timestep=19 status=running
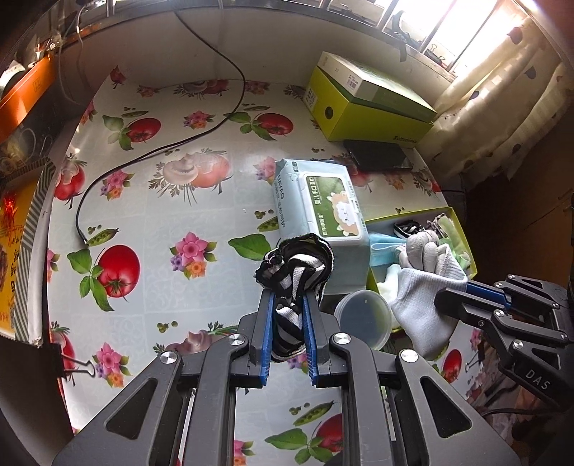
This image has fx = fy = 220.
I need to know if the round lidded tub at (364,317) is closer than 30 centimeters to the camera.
Yes
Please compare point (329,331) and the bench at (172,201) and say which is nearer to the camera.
The nearer one is point (329,331).
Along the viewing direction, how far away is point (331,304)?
The depth is 25.5 centimeters.
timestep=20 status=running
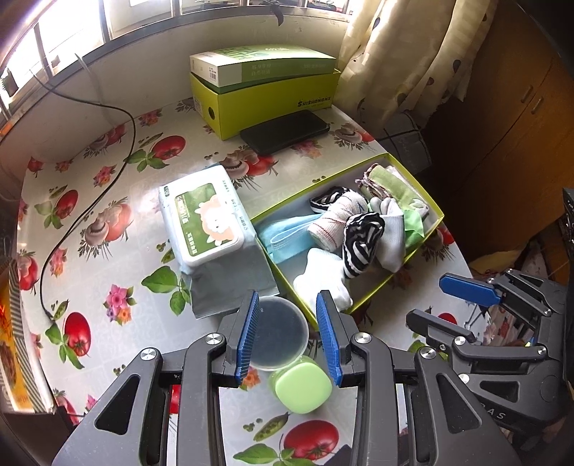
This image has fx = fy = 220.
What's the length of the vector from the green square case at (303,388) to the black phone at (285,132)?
roughly 38.4 centimeters
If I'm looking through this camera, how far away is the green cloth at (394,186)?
29.5 centimeters.
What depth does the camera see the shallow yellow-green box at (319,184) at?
Depth: 29.4 centimeters.
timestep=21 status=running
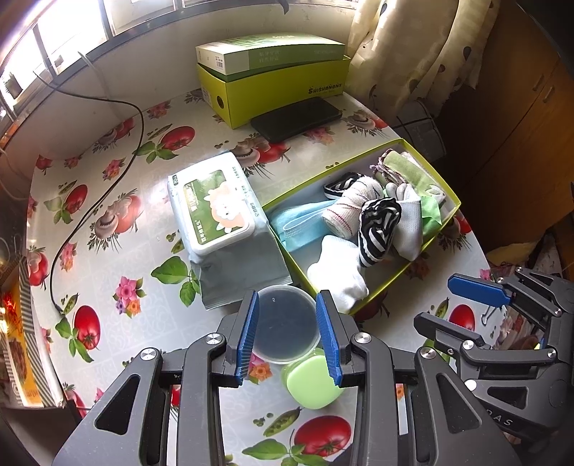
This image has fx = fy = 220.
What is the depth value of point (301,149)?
Roughly 33.0 centimeters.
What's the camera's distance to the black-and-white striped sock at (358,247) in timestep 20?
It's roughly 21.9 centimeters from the lens.
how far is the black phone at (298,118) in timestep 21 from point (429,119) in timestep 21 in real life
Somewhere around 60.6 centimeters.
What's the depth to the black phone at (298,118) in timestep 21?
The camera is 34.8 centimeters from the black phone at (298,118) in timestep 21.
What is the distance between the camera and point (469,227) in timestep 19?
Estimated at 72.8 centimeters.
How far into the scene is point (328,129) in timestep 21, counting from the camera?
About 35.4 centimeters from the camera.
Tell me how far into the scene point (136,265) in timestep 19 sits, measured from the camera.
I'd say 22.5 centimeters.
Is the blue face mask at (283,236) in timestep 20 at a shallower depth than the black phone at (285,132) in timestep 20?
Yes
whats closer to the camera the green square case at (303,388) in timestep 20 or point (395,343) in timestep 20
Should be the green square case at (303,388) in timestep 20.
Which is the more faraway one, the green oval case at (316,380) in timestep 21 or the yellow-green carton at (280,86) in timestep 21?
Looks like the yellow-green carton.
